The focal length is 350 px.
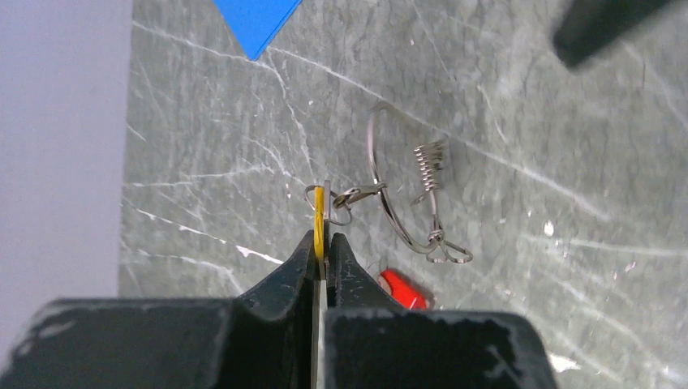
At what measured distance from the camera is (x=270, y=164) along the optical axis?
36.5cm

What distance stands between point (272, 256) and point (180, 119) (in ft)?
0.749

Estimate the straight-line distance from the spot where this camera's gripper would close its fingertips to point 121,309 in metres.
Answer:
0.116

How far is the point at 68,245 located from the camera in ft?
1.635

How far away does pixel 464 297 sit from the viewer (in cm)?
25.9

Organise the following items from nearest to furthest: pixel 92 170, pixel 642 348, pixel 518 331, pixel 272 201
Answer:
pixel 518 331
pixel 642 348
pixel 272 201
pixel 92 170

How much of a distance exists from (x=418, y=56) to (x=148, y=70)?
405 mm

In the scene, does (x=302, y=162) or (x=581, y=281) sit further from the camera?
(x=302, y=162)

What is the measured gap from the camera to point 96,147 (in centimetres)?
50.6

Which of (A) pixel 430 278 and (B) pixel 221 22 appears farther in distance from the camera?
(B) pixel 221 22

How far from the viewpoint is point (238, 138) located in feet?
1.279

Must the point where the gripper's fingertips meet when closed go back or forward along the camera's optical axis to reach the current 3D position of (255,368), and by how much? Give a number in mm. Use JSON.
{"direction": "back", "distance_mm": 106}

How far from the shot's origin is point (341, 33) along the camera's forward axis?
12.31 inches

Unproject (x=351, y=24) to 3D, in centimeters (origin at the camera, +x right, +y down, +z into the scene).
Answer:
(0.8, -15.1, 30.7)

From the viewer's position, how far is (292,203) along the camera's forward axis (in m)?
0.349

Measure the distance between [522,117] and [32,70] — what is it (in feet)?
1.831

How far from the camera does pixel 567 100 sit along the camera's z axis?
22.0 centimetres

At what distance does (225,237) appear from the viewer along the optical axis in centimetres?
40.7

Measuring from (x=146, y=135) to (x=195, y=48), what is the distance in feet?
0.504

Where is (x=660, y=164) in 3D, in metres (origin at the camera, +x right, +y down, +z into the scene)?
(0.180, -0.019, 0.197)

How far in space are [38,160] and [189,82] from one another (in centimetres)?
22.8

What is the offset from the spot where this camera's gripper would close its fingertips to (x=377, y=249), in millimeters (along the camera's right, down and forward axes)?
(35, 27, 149)

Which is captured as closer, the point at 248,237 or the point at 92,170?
the point at 248,237

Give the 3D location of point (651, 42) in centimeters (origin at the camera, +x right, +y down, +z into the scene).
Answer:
(17.6, -8.8, 19.8)

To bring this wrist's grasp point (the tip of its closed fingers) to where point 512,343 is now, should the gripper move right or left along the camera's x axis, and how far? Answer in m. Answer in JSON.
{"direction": "right", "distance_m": 0.022}

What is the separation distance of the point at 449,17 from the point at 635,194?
17.1 cm

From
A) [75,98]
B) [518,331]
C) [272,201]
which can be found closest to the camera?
[518,331]
